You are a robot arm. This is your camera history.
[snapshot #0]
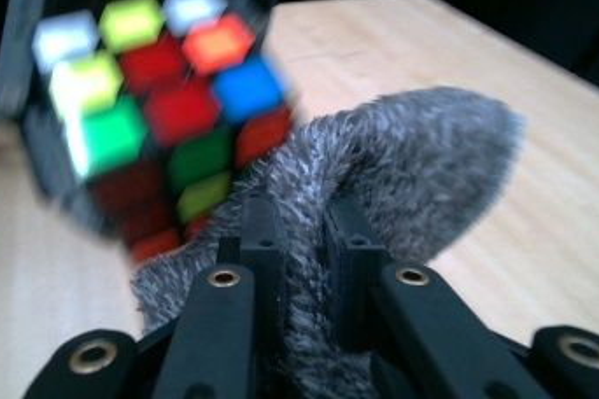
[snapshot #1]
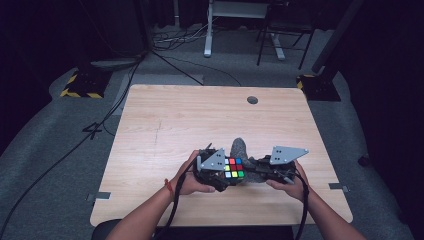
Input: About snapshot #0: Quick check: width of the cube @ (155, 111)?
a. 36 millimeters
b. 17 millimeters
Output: b.
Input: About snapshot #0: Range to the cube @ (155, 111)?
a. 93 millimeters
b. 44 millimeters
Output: a.
